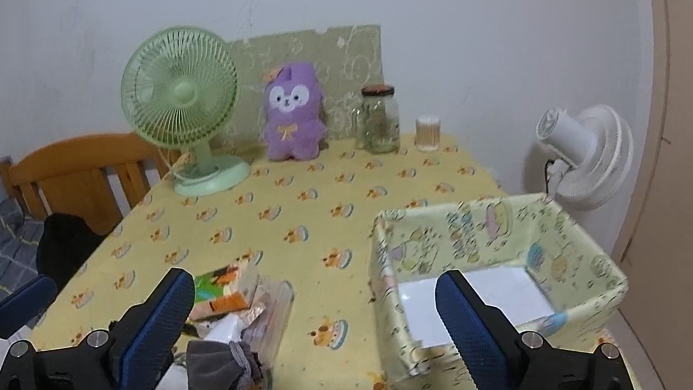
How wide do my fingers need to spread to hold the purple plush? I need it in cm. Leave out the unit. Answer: 11.6
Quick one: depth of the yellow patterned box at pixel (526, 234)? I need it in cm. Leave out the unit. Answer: 28.7
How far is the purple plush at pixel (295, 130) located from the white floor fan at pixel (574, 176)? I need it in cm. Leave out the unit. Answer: 70.6
